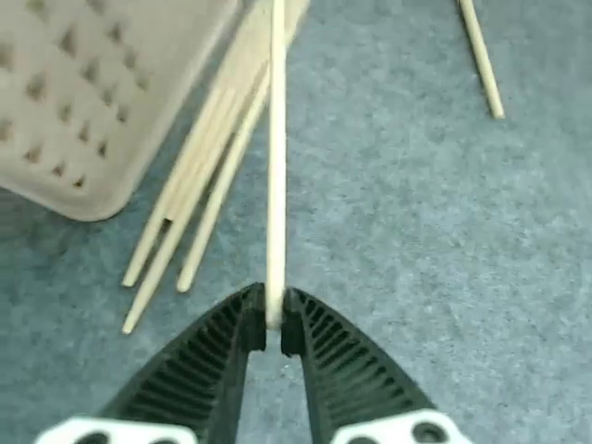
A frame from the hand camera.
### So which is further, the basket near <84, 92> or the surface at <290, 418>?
The surface at <290, 418>.

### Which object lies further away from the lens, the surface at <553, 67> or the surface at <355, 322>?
The surface at <553, 67>.

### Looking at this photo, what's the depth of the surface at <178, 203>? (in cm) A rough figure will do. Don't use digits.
Twenty centimetres.

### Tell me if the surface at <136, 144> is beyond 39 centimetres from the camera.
No.

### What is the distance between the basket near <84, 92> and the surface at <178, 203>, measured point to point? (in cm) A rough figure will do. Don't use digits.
Six centimetres.

